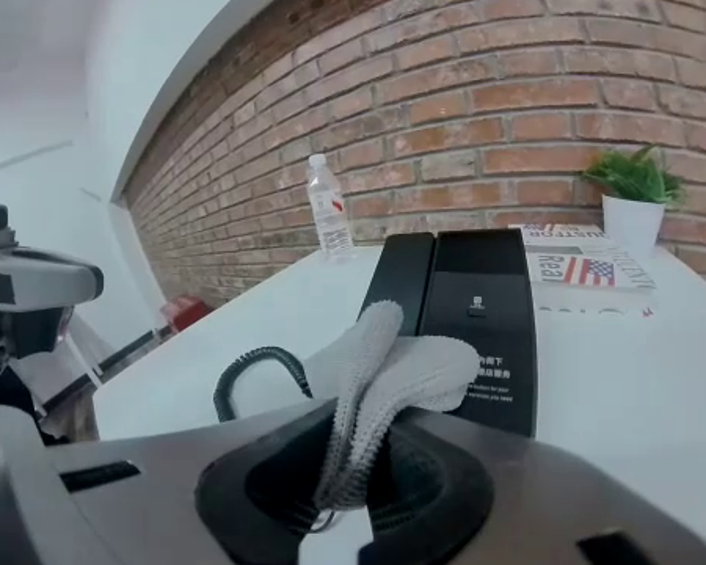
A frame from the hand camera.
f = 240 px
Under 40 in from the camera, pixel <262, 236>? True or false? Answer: True
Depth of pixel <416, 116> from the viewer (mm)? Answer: 408 mm
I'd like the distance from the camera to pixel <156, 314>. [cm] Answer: 202.4 cm
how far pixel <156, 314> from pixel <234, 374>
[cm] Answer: 263.7 cm
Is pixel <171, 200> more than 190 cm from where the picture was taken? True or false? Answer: False
